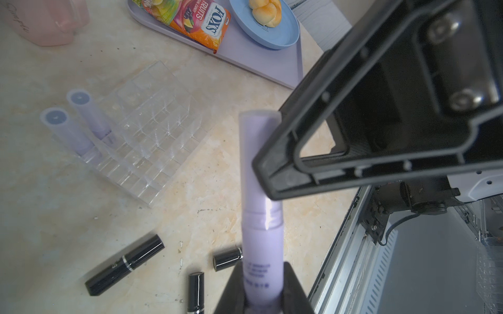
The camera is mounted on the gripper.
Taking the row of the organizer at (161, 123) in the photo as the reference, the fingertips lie below it.
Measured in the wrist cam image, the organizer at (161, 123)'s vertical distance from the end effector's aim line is 2 centimeters up.
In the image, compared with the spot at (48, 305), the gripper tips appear higher.
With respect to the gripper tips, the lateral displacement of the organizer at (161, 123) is 15 centimeters left.
